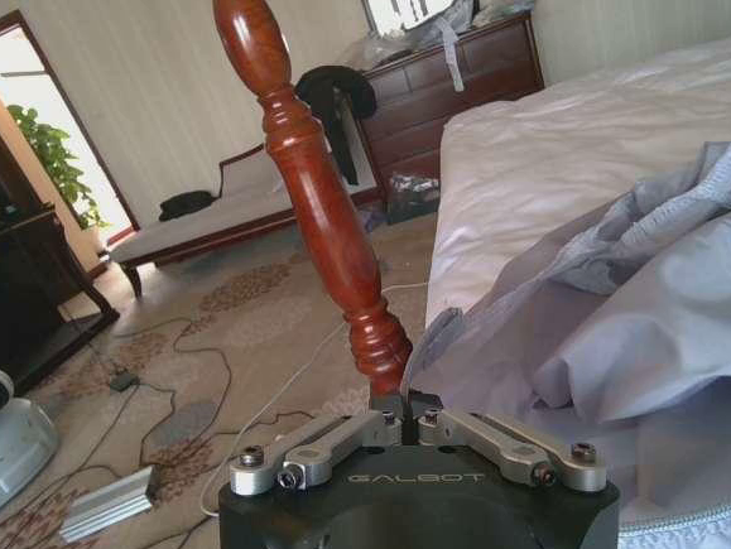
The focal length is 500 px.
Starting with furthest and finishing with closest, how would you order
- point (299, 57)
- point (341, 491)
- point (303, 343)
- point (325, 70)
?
point (299, 57) > point (325, 70) > point (303, 343) > point (341, 491)

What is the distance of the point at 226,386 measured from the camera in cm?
192.3

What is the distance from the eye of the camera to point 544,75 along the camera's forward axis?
3.40 meters

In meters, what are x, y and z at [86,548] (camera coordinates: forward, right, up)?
(1.338, -0.762, -0.749)

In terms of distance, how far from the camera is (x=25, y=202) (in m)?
4.37

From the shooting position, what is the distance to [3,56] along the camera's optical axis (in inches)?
161.85

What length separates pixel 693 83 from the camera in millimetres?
1067

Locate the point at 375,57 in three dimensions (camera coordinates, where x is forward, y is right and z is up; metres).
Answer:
(3.089, 0.063, 1.336)

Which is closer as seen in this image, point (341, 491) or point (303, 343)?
point (341, 491)

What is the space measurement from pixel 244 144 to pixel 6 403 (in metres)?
2.61

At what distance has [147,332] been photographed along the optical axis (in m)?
2.85

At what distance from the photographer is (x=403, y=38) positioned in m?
3.08

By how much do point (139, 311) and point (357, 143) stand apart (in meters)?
1.84

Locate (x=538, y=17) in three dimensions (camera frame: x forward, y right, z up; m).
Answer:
(3.267, 1.135, 1.689)

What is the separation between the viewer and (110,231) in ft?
18.48

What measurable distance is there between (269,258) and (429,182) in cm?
118.0

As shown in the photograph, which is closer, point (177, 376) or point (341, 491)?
point (341, 491)

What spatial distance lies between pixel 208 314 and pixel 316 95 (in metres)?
1.39

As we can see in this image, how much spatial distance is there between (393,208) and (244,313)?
45.78 inches

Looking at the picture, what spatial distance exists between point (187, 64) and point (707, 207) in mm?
4033

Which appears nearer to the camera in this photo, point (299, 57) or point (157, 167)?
point (299, 57)

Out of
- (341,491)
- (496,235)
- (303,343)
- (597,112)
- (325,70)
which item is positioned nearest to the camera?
(341,491)

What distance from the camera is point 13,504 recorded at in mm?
1666
